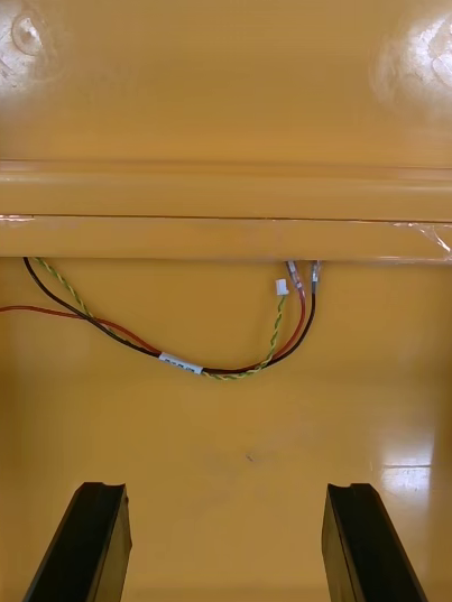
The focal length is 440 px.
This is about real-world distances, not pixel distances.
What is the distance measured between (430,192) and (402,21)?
99 mm

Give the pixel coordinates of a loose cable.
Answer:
(181, 362)

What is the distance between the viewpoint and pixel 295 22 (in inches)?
7.80

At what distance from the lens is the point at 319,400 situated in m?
0.256

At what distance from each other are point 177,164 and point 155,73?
0.141ft

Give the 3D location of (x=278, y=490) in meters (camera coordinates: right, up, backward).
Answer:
(0.032, -0.115, -0.272)

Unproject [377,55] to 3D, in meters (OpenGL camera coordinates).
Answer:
(0.072, 0.117, -0.203)

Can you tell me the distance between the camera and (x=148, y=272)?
0.231 m

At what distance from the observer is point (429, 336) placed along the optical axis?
0.811 feet

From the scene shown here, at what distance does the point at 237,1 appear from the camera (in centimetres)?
19.5

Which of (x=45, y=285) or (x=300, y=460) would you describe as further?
(x=300, y=460)

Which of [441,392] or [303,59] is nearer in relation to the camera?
[303,59]

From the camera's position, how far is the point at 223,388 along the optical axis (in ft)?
0.823

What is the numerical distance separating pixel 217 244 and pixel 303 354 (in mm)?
108

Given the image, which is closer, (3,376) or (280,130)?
(280,130)

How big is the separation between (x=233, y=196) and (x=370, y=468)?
0.648ft

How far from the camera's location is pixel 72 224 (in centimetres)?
16.0

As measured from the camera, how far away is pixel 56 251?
163 mm
